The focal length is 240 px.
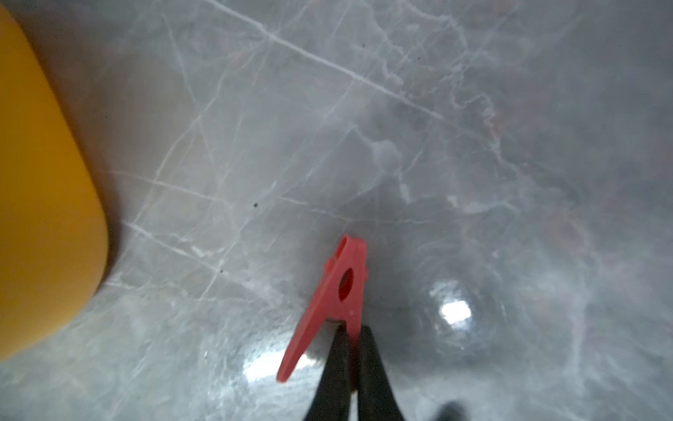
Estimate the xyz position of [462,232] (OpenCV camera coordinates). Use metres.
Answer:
(0.047, 0.010, 0.095)

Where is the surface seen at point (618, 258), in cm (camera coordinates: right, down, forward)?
(10.6, 1.9, 9.1)

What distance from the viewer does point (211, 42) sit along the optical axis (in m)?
0.097

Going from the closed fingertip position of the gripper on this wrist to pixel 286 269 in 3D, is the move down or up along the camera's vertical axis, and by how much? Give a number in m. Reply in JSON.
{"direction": "up", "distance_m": 0.025}

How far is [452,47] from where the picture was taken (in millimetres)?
91

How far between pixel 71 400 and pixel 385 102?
191mm

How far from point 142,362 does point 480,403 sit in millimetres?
150

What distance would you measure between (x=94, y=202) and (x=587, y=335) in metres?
0.207

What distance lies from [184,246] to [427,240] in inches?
4.10

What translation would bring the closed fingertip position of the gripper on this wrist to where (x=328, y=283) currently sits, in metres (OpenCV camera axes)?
(-0.007, -0.024, -0.008)

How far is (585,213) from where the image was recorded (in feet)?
0.299

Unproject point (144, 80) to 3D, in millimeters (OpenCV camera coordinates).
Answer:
(-85, -49, 100)

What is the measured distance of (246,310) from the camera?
103 millimetres

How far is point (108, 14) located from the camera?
9.9 cm

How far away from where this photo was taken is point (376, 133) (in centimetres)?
9.5

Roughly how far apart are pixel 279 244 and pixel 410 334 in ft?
0.215

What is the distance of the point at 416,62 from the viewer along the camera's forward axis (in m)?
0.092

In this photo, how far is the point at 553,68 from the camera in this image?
89 millimetres

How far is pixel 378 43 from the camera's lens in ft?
0.304

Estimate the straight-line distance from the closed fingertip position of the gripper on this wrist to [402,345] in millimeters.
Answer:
25

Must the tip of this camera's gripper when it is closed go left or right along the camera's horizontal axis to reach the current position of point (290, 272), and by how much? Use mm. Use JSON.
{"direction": "left", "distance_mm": 24}

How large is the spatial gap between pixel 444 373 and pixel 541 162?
0.089 m
